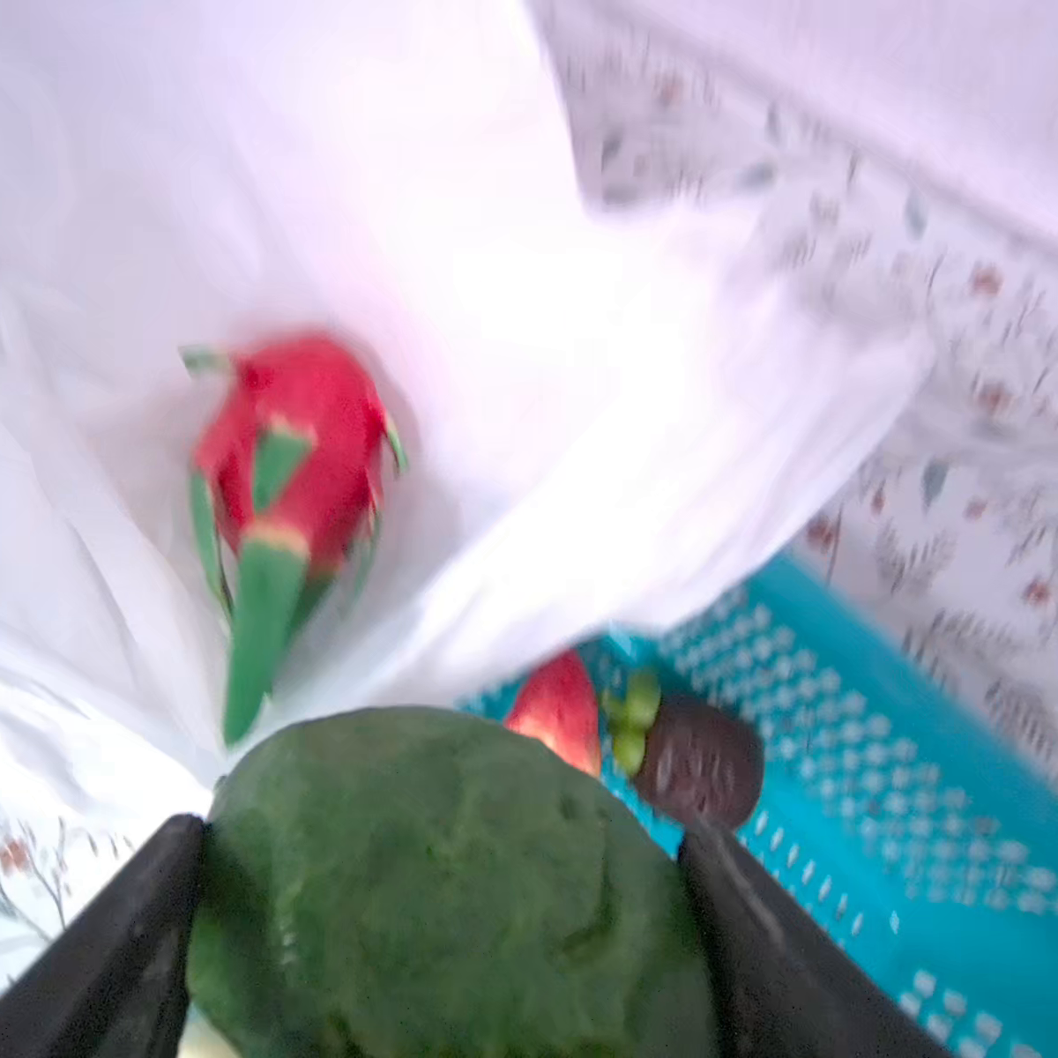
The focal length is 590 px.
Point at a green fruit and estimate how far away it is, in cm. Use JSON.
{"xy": [444, 901], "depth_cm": 7.3}
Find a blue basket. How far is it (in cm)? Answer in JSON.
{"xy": [956, 875], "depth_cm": 23.6}
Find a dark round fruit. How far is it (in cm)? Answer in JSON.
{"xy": [703, 765], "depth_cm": 24.6}
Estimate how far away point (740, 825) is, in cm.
24.5
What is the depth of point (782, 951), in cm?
6.6
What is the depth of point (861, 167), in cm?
39.7
